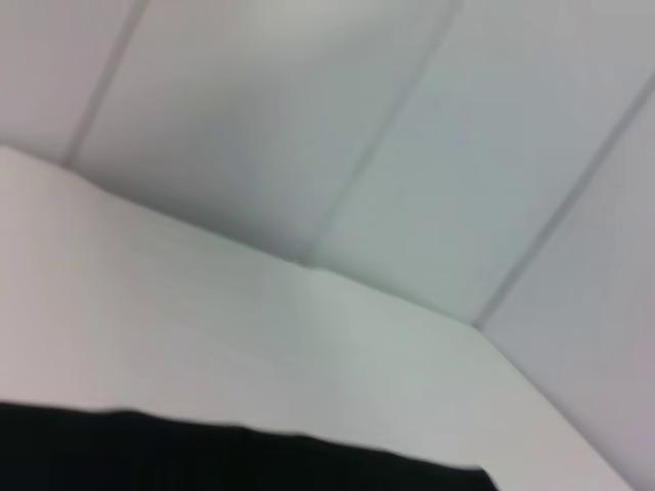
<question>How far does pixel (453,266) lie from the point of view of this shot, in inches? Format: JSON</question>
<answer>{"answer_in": 41.0}</answer>
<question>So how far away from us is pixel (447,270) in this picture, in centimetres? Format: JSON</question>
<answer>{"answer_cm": 104.1}</answer>
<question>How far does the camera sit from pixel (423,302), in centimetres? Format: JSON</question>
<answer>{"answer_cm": 105.5}</answer>
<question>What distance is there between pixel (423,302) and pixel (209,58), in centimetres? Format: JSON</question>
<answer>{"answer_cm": 53.4}</answer>
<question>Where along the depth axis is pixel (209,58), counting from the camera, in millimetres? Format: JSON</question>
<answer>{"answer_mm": 761}</answer>
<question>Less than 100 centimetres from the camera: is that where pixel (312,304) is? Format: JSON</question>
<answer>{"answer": true}</answer>
